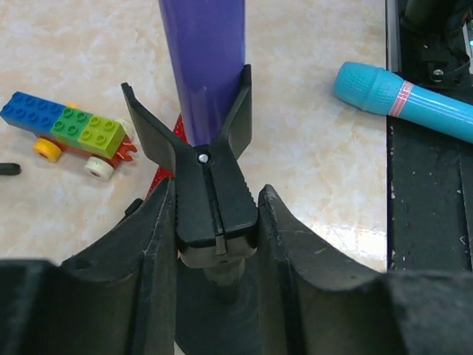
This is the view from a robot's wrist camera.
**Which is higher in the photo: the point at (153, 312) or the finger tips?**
The finger tips are higher in the photo.

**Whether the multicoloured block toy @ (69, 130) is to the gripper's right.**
no

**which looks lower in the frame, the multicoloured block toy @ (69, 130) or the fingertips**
The fingertips are lower in the frame.

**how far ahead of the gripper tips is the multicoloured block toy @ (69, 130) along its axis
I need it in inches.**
Roughly 6.6 in ahead of the tips.

